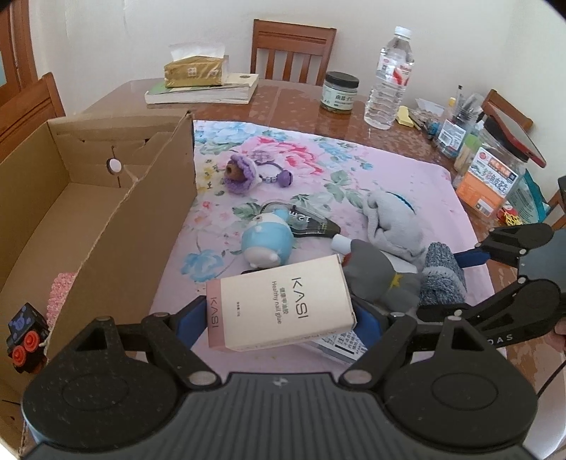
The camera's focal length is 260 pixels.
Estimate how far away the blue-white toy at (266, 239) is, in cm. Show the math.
Real size ≈ 4.4 cm
Opposite edges: (241, 244), (292, 235)
Size in the image = √((292 − 241)² + (244 − 235)²) = 52 px
Distance from the camera = focal length × real size / size in the image = 260 × 4.4 / 52 = 22.0 cm
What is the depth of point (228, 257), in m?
0.245
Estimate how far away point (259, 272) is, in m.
0.141
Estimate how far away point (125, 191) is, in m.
0.286
